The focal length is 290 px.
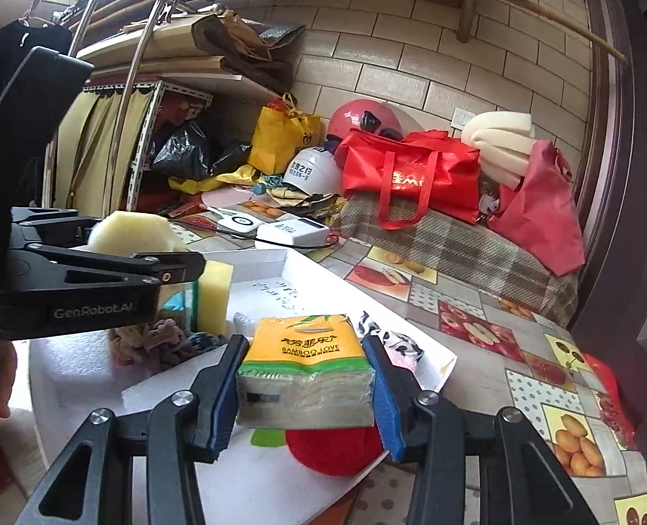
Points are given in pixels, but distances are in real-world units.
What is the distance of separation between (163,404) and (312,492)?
120 millimetres

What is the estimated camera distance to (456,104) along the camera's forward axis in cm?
90.7

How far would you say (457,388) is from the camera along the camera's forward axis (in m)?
0.272

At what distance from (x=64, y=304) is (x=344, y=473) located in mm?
158

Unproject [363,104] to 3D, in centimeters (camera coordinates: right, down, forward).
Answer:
(13.2, -50.3, 84.1)

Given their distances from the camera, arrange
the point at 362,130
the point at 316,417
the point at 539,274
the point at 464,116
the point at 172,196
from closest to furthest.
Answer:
the point at 316,417 < the point at 539,274 < the point at 362,130 < the point at 464,116 < the point at 172,196

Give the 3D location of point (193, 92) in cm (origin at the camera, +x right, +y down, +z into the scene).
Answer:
(-50.0, -67.8, 94.1)

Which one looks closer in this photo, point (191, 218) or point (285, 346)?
point (285, 346)

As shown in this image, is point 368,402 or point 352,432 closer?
point 368,402

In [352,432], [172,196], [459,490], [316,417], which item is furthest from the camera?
[172,196]

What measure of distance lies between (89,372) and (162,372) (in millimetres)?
59

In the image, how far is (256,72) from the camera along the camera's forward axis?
32.03 inches

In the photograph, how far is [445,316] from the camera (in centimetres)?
43.2

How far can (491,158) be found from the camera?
0.717m

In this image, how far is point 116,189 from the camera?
88.3 centimetres

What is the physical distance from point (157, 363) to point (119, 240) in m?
0.087

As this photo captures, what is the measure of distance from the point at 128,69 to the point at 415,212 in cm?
112.5

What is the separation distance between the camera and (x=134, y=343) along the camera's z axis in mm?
157

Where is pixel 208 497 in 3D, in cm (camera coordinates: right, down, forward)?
(-5.9, 12.5, 11.0)

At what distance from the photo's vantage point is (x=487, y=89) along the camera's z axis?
0.849 meters

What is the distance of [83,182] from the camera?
39.65 inches

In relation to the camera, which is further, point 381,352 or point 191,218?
point 191,218

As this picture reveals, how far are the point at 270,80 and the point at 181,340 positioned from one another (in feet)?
3.390
